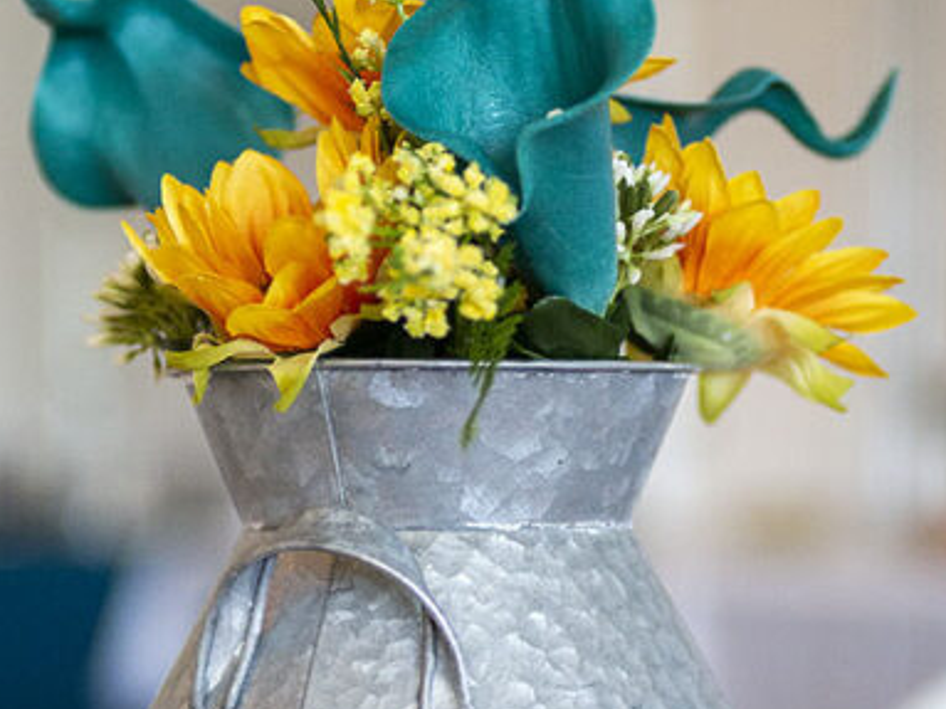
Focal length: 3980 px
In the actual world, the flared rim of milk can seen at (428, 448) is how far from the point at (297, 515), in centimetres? 4.3
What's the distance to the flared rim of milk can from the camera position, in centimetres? 92.7
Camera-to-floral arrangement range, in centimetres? 90.4
